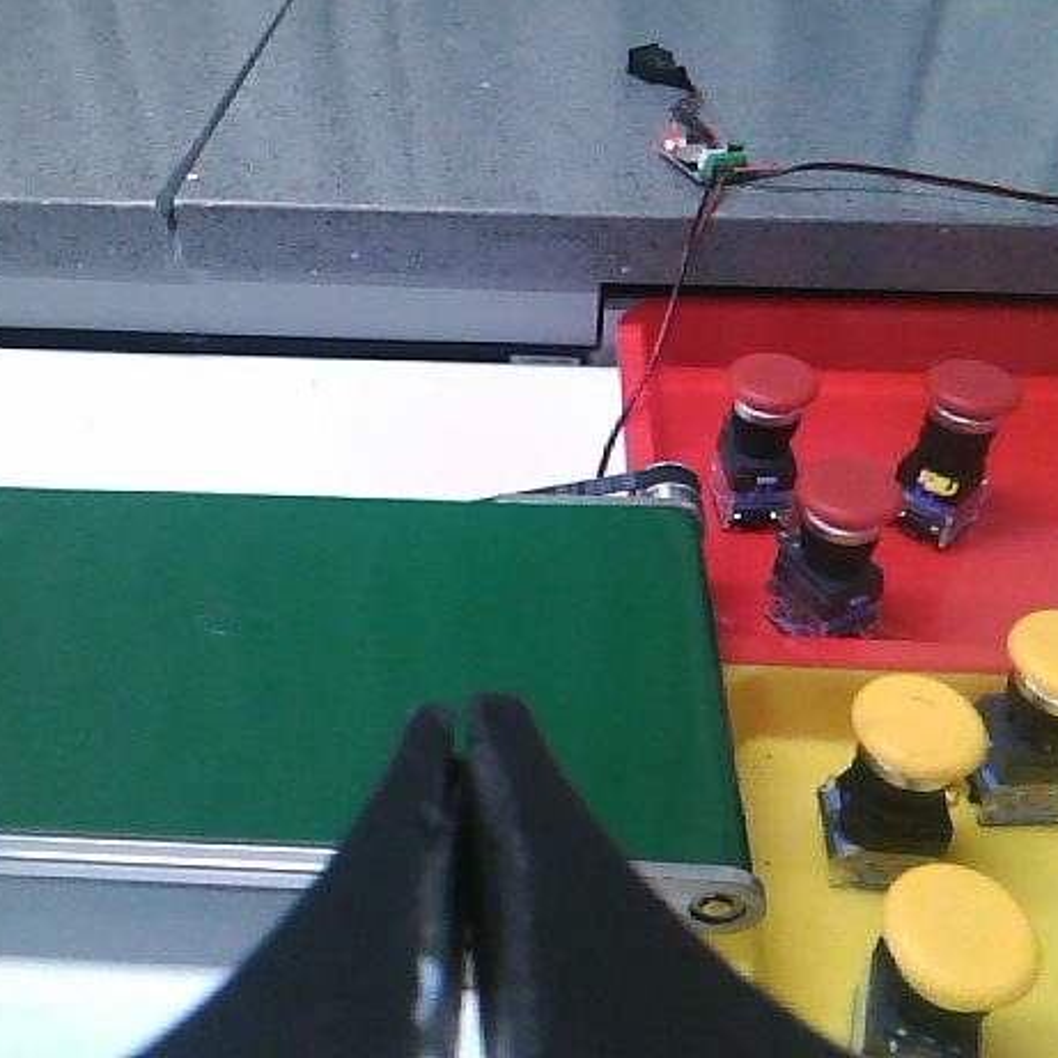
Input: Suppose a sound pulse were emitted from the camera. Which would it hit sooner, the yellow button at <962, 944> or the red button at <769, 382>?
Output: the yellow button
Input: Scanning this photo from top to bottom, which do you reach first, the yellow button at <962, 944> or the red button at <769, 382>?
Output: the red button
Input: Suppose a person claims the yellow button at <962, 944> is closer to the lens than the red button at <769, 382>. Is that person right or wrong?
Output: right
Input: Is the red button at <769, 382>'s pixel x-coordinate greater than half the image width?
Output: yes
